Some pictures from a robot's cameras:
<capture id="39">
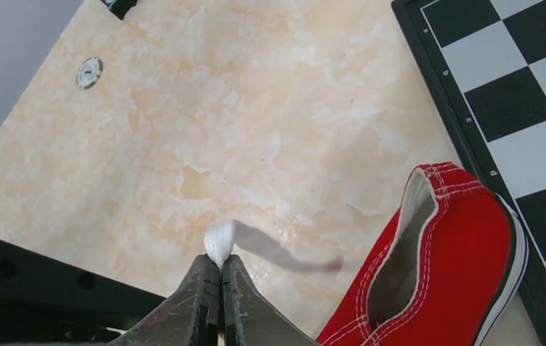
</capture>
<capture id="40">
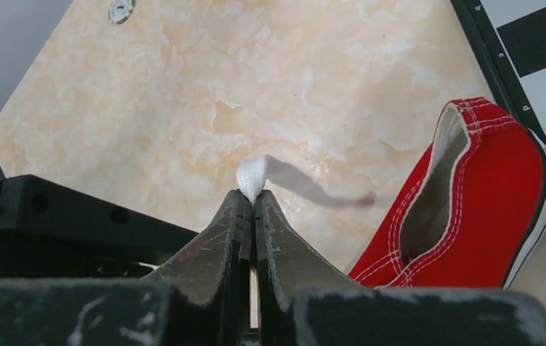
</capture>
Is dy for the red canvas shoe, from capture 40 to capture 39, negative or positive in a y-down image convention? Positive
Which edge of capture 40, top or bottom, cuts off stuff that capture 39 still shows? Top
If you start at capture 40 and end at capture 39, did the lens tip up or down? Up
